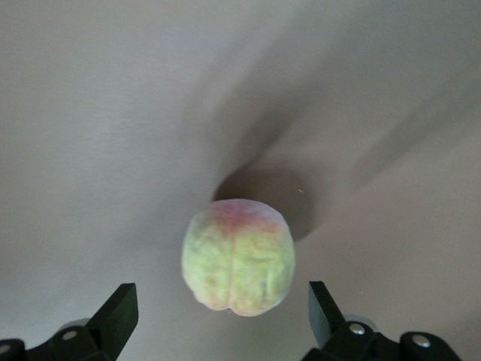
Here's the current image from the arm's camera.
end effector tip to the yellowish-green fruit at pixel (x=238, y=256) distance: 2.1 cm
